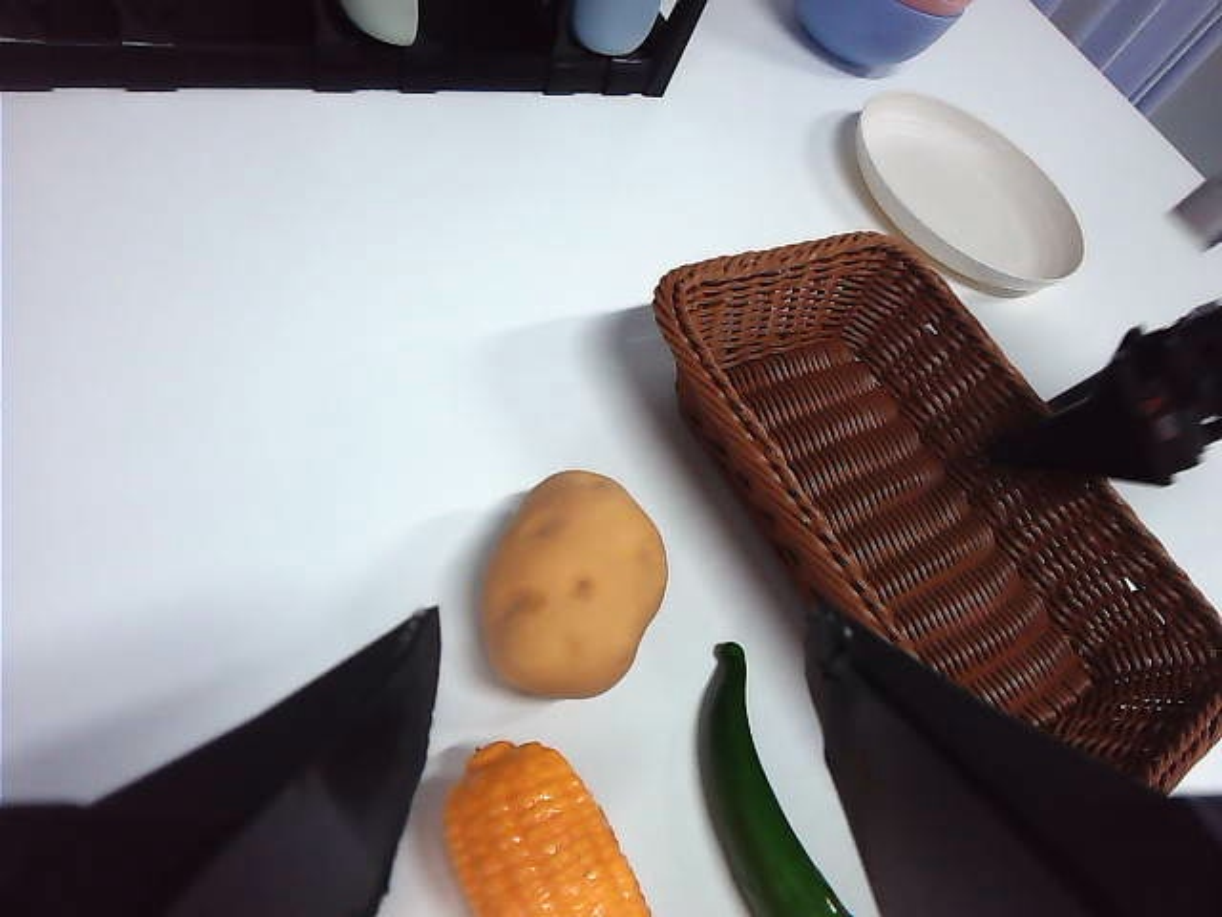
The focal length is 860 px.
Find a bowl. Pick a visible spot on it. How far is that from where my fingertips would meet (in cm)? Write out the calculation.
Where the fingertips would meet: at (625, 634), depth ≈ 13.3 cm
Bowl: at (867, 33), depth ≈ 70.5 cm
Forward = object depth - fingertip depth = 70.5 - 13.3 = 57.2 cm
Right of the fingertips ≈ 19.6 cm
Down from the fingertips ≈ -37.2 cm
Straight-line distance = √(forward² + right² + down²) = √(57.2² + 19.6² + (-37.2)²) = 71.0 cm
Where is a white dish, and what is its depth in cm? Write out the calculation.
Location: (951, 182)
Opposite edges: (861, 117), (1069, 272)
Size in pixels = √((1069 - 861)² + (272 - 117)²) = 259 px
Real size ≈ 19.7 cm
Distance from the camera = focal length × real size / size in pixels = 860 × 19.7 / 259 = 65.4 cm
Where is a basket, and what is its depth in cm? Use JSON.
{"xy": [846, 390], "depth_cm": 48.5}
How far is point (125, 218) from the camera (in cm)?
39.1
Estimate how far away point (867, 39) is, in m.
0.71
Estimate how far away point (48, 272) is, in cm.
36.4
